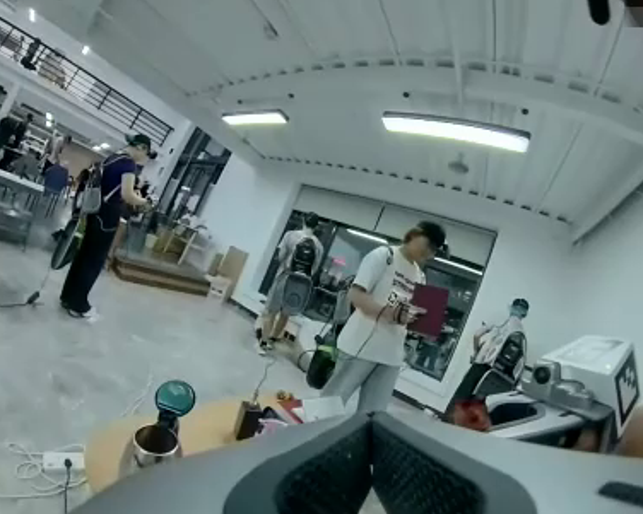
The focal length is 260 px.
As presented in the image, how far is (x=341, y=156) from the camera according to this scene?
153.38 inches

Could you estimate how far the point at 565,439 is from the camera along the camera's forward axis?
0.351 feet

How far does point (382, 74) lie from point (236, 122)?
206.7 centimetres

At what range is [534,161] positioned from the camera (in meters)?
1.941

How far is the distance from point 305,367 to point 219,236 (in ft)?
11.925

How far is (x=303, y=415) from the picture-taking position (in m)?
0.957

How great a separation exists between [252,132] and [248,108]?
0.735m

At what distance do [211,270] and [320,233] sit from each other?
2.340m

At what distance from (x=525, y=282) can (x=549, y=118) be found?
6.522 feet

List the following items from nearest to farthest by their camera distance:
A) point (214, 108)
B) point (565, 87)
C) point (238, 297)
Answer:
point (565, 87)
point (214, 108)
point (238, 297)

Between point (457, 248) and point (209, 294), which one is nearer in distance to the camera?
point (457, 248)

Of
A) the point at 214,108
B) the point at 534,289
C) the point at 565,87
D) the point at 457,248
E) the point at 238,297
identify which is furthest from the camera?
the point at 238,297

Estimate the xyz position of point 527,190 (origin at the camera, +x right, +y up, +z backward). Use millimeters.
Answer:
(2296, 852, -2373)

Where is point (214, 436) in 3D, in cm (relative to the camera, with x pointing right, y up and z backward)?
(-39.2, -59.5, -74.9)

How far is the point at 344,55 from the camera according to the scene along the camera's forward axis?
79.13 inches

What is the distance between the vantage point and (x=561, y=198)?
2.122 m

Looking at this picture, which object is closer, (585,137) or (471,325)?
(585,137)

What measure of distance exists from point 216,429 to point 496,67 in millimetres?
2596

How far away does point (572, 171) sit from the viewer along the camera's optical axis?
1715 millimetres

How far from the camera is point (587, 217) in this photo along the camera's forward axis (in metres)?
1.946

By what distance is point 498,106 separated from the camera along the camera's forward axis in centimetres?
167.4

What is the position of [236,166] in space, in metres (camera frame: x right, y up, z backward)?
(-1.918, 2.042, -5.789)
